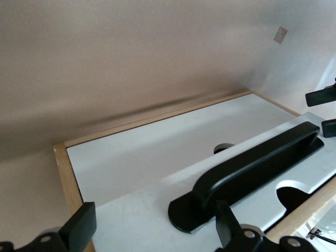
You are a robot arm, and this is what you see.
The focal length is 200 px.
Prompt: Distance from the jaw tips to the handle located at [252, 170] along the approach axis (millimetres)? Answer in JSON.
Response: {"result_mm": 34}

Prompt: how far should the hand go to the side and up or down to be in front of the handle located at [252, 170]
Answer in millimetres. Answer in JSON. Count right and down as positive.
Response: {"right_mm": 90, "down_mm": -18}

